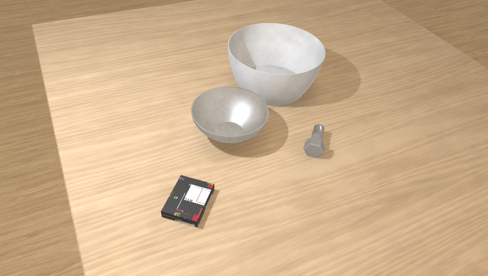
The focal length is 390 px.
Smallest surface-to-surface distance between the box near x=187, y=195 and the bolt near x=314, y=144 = 0.174 meters
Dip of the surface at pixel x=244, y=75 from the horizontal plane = 81 degrees
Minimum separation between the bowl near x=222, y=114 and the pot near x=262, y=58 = 0.017 meters
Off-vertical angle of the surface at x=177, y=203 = 90 degrees
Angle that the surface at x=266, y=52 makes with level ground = 70 degrees
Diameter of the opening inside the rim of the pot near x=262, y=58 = 0.189 meters
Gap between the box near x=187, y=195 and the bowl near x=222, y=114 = 0.076 meters
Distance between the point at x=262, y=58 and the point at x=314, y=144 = 0.290 meters
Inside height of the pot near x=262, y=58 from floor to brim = 0.089 meters
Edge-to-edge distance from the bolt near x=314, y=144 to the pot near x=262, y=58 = 0.077 meters
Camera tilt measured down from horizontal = 44 degrees
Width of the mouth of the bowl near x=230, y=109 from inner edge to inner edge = 0.132 meters
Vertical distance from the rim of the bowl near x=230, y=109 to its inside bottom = 0.051 meters
